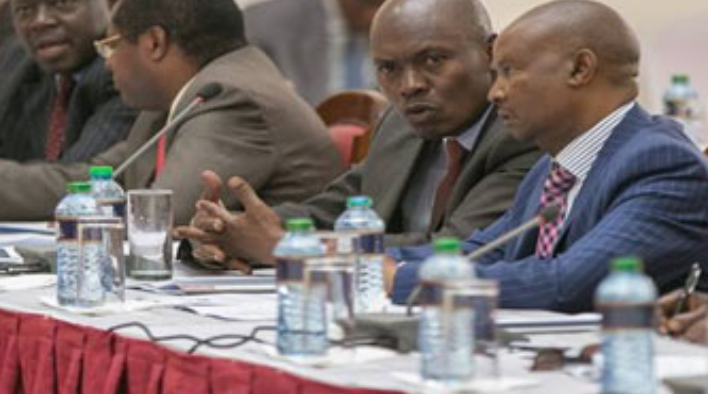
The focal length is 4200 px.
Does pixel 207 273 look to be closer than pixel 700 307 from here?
No

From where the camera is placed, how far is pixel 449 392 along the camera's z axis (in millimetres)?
5203

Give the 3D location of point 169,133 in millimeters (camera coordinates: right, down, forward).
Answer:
(-407, -140, 9243)

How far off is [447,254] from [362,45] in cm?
1008

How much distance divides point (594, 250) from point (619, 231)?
2.3 inches

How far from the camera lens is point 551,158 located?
293 inches

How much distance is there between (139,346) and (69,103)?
15.1 ft

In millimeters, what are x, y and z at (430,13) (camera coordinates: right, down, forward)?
(149, -357, 8195)

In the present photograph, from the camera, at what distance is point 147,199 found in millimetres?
7804

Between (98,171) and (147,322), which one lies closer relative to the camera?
(147,322)

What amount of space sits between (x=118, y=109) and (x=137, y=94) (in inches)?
36.7

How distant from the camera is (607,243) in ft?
22.4

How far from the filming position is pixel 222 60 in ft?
30.7

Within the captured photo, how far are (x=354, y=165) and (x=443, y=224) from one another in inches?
58.8

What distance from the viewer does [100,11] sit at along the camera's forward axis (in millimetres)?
10620

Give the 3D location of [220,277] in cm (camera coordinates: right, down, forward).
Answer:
(-25, 15, 773)

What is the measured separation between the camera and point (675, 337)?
631 cm

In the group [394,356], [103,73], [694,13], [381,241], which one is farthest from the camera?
[694,13]

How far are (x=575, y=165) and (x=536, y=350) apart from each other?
4.79 feet

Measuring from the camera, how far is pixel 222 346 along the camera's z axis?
6049 mm

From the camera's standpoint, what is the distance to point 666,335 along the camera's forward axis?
6.34 meters

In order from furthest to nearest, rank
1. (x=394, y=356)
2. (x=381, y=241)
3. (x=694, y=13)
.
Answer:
(x=694, y=13) > (x=381, y=241) > (x=394, y=356)

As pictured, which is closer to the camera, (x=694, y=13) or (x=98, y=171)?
(x=98, y=171)
